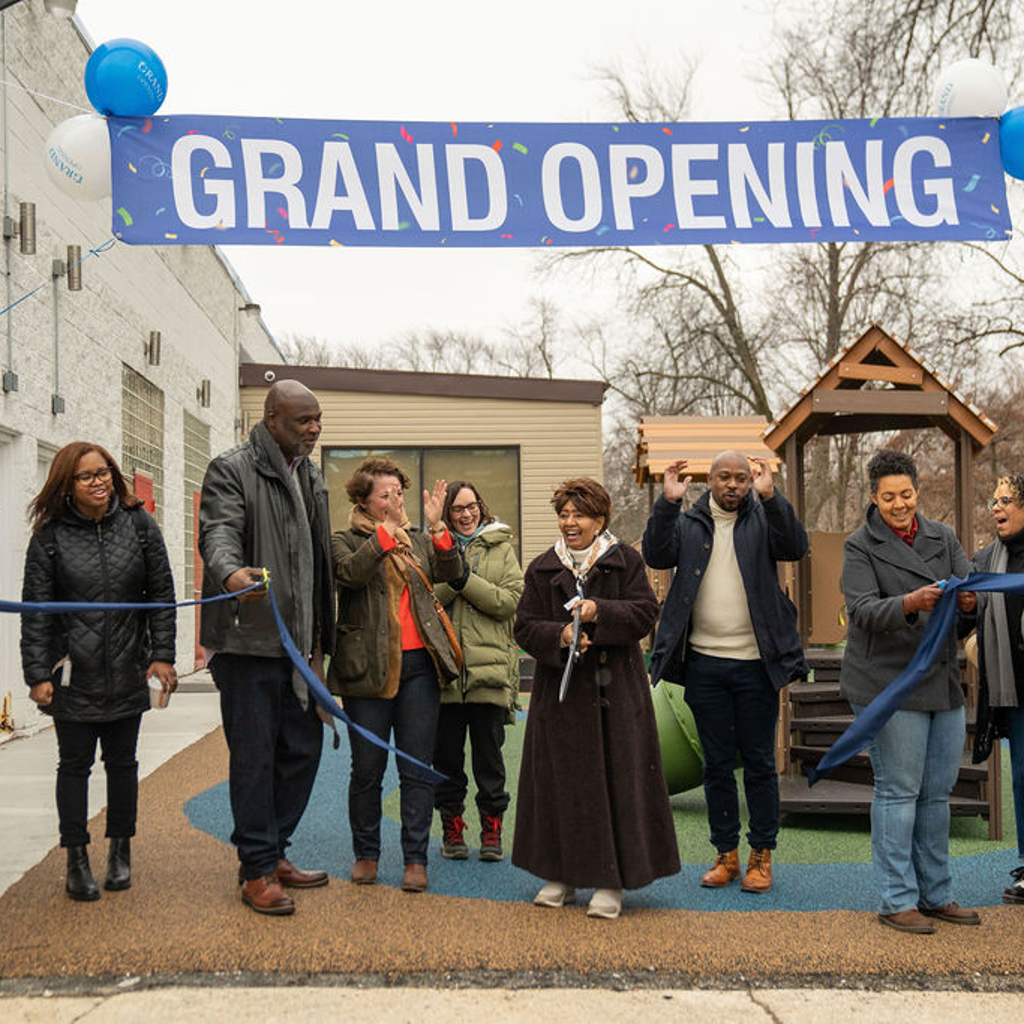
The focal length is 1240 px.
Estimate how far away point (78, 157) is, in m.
5.12
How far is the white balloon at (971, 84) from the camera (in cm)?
539.8
